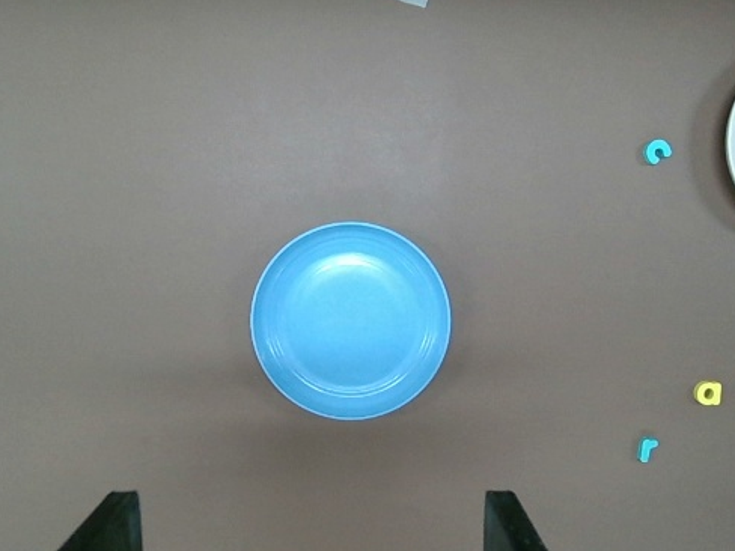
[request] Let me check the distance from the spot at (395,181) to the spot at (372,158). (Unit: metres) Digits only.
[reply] 0.032
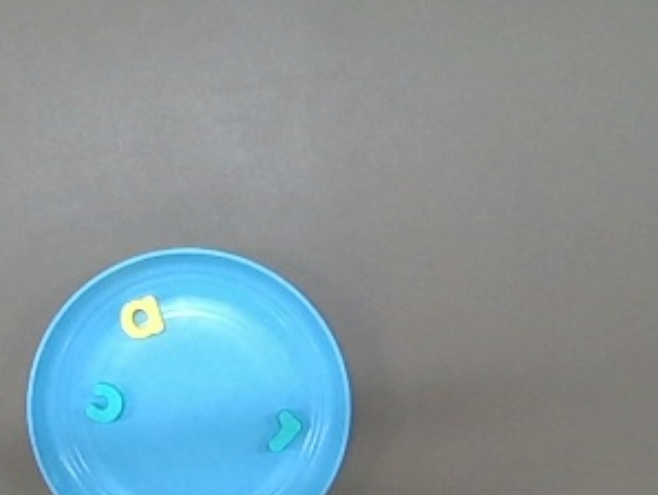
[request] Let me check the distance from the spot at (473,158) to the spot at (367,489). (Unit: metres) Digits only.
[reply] 0.219
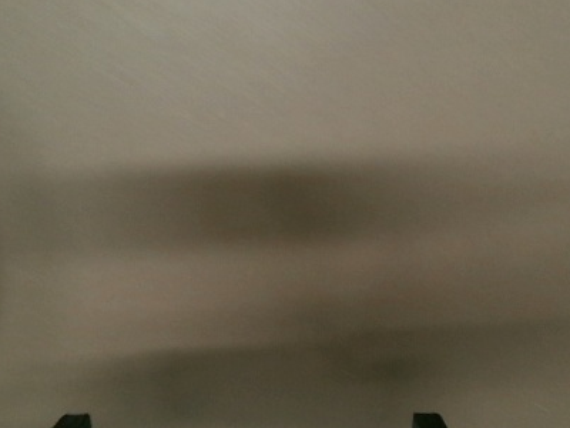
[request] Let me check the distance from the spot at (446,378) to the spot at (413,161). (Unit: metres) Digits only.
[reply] 0.090
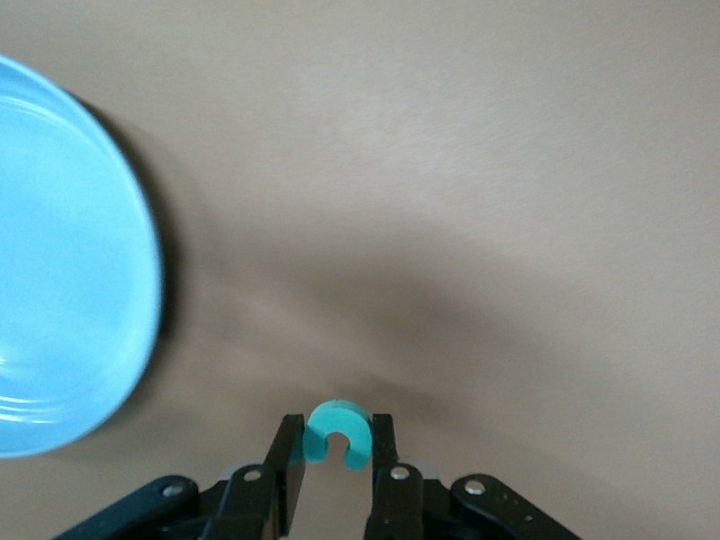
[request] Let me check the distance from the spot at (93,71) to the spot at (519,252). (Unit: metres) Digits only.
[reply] 0.223
